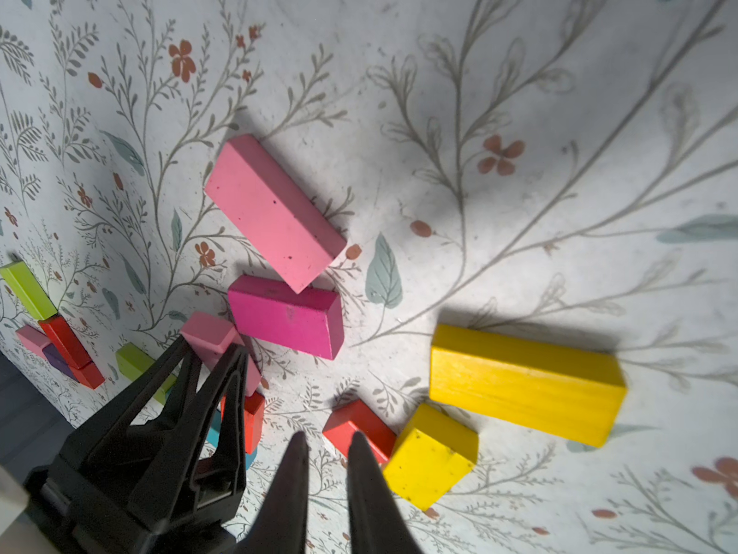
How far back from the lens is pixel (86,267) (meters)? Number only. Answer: 0.232
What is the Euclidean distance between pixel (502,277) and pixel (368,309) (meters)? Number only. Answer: 0.058
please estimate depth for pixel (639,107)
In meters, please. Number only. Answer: 0.086
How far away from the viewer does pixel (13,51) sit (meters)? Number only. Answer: 0.149
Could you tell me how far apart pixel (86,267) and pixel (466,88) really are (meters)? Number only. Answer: 0.302
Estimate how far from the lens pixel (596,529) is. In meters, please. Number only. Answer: 0.163
